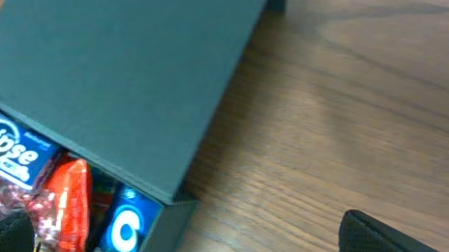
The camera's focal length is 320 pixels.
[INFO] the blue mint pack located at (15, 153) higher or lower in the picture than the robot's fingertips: Higher
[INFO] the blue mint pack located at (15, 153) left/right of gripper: Left
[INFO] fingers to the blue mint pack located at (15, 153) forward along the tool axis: 0.120 meters
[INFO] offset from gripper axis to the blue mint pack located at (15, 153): 0.119 meters to the left; 0.042 meters down
